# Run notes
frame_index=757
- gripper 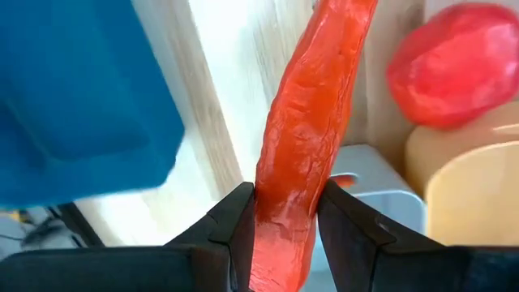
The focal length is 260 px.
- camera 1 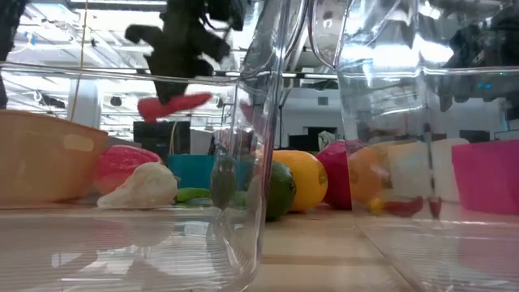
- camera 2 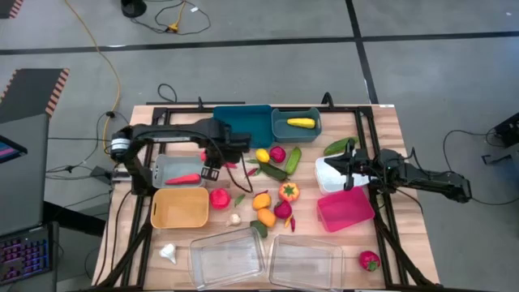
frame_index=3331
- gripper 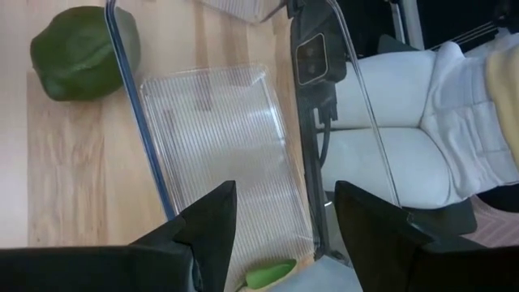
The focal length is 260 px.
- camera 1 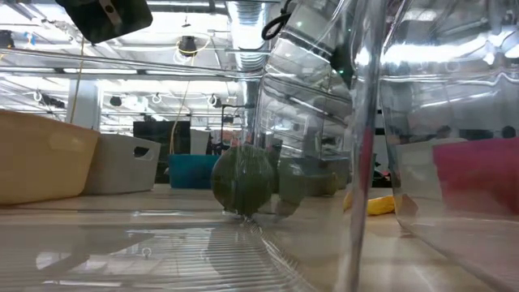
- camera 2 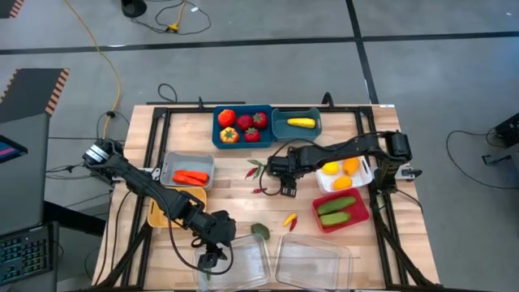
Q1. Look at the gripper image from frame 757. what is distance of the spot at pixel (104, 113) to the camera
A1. 26.8 centimetres

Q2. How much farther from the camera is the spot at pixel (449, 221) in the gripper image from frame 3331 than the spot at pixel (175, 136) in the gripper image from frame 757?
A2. 44.1 centimetres

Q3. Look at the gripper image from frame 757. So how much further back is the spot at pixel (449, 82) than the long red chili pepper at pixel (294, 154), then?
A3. 7.3 centimetres

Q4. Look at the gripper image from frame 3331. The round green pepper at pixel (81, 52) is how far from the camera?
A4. 16.7 centimetres

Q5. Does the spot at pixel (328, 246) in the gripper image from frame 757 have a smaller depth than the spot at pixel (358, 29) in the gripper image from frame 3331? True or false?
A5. true

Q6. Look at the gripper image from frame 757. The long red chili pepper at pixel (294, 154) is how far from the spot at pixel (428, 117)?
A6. 13.7 centimetres

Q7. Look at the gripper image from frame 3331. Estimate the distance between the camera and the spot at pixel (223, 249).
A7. 8.4 centimetres

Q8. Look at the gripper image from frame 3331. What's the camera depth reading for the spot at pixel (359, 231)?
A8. 8.4 centimetres

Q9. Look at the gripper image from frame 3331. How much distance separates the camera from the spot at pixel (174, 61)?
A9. 23.7 centimetres

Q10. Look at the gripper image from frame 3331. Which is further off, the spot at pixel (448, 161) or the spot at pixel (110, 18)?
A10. the spot at pixel (448, 161)

